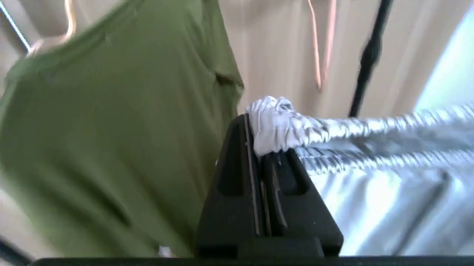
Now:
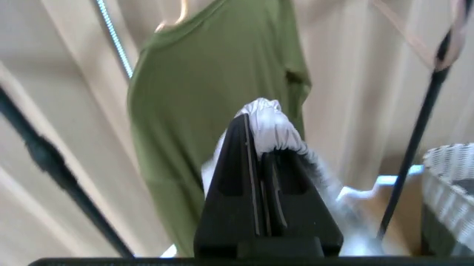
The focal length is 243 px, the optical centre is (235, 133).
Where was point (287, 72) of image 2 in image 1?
[218, 75]
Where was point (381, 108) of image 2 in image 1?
[320, 103]
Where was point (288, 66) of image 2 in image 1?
[218, 70]
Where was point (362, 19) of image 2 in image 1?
[298, 18]
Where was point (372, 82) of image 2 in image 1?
[310, 78]
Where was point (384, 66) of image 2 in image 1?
[321, 63]
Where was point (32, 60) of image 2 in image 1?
out of view
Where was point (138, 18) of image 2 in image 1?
[43, 11]
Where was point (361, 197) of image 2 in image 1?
hidden
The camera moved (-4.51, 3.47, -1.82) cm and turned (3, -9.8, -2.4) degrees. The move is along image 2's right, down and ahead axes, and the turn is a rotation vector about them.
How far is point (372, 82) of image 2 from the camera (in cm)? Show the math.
Same point in image 1: (310, 78)
Lens distortion: small
With the camera's turn undone = (310, 78) rotated by (-3, 9.8, 2.4) degrees = (360, 92)
Parallax in x = 360 - 372 = -12 px
Pixels from centre = 360 - 235 = 125 px
Depth = (focal length × move right - pixels from centre × move ahead) / parallax = (243 × (-4.51) - 125 × (-1.82)) / (-12) = (-1095.93 - (-227.5)) / (-12) = -868.43 / (-12) = 72.4 cm
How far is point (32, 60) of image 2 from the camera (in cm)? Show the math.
Same point in image 1: out of view, so can't triangulate
Depth by eye ≈ 46.9 cm
